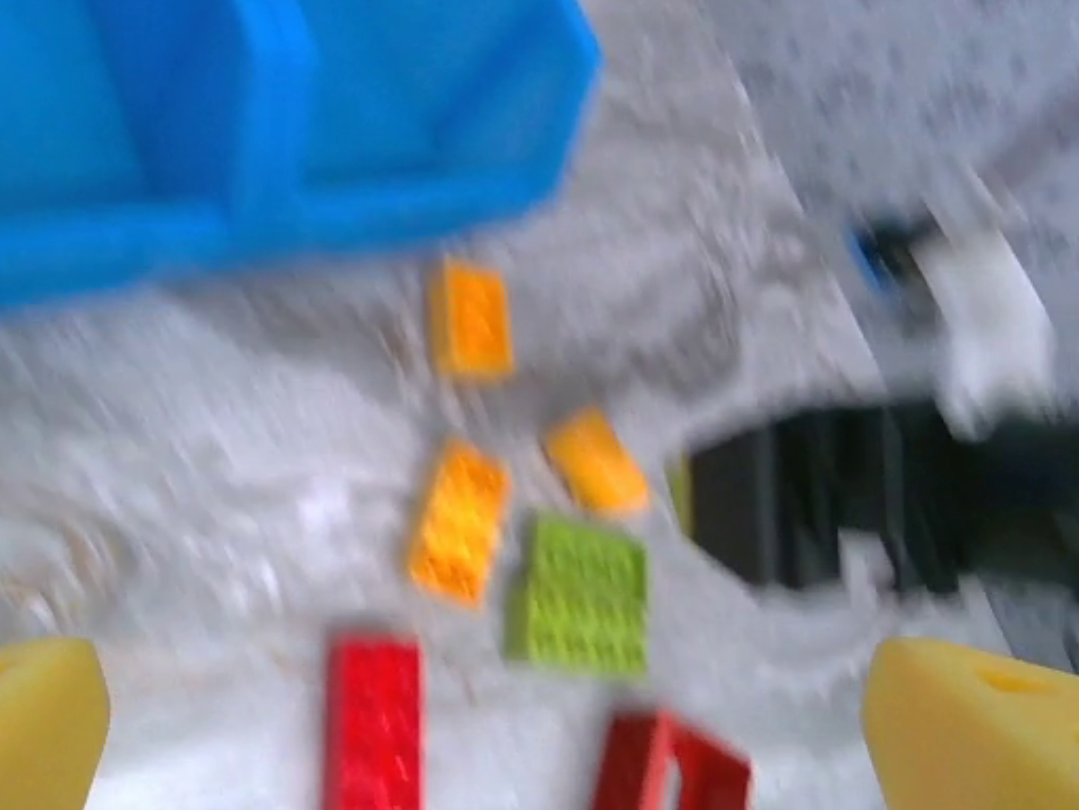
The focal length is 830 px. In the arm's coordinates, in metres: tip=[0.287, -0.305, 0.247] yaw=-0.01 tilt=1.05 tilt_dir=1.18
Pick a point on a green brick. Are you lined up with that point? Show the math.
Green brick: at (580, 557)
Where the gripper would land, going straight down: (103, 762)
Error right in the picture ≈ 0.186 m
Error up in the picture ≈ 0.091 m
Picture right, in the arm's axes = (cos(yaw), sin(yaw)) = (cos(-0.01), sin(-0.01)) = (1.000, -0.010)
Picture up, in the arm's axes = (-sin(yaw), cos(yaw)) = (0.010, 1.000)
Move = error right · picture right + error up · picture up = 0.186 · (1.000, -0.010) + 0.091 · (0.010, 1.000) = (0.187, 0.089) m
New position = tip + move = (0.287, -0.305) + (0.187, 0.089) = (0.474, -0.216) m
Distance to move = √(0.187² + 0.089²) = 0.207 m
Lined up (within 0.02 m)? 0.207 ≥ 0.02, so no
